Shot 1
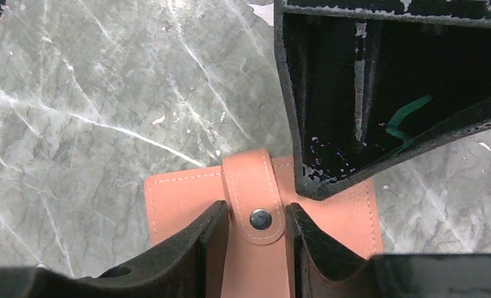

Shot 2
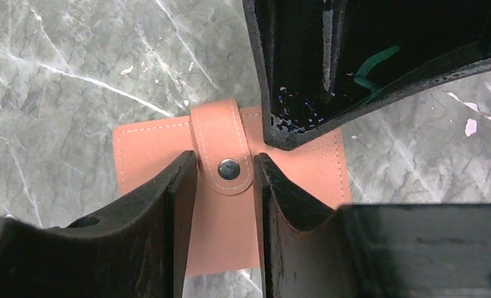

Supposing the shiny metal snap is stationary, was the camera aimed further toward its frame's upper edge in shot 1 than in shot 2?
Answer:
yes
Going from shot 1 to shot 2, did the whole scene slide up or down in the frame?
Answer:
up
